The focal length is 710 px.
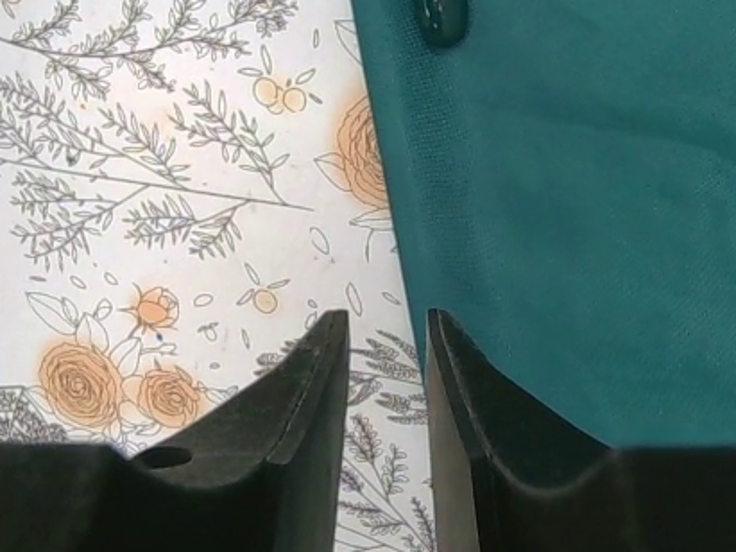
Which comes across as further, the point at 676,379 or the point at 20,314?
the point at 20,314

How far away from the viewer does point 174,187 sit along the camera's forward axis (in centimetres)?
25.9

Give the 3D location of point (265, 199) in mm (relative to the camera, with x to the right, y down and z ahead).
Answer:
(-36, -27, 251)

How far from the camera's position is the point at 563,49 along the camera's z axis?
206 mm

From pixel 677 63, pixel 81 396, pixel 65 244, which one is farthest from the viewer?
pixel 81 396

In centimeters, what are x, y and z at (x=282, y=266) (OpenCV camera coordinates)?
(-3.1, -0.4, 25.8)

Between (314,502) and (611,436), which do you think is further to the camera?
(611,436)

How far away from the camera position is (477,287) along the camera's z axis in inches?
9.38

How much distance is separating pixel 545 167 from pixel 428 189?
0.04 m

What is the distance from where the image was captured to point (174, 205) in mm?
262

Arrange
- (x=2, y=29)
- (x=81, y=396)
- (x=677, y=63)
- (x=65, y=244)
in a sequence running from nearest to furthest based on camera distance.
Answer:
1. (x=677, y=63)
2. (x=2, y=29)
3. (x=65, y=244)
4. (x=81, y=396)

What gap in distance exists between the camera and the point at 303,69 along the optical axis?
9.11 inches

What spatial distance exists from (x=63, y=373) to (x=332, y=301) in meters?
0.13

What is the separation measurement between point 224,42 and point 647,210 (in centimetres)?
14.9

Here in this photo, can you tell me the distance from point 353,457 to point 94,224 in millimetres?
135

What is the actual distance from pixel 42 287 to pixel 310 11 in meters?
0.16

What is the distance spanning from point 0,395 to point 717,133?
0.30 meters

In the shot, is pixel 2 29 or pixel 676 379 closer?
pixel 676 379

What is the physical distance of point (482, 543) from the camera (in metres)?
0.07

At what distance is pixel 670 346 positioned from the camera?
0.23m

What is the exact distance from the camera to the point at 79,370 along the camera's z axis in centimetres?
30.0

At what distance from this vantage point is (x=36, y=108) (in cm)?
26.3

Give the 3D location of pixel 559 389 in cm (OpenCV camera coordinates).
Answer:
(6.7, 3.9, 24.5)
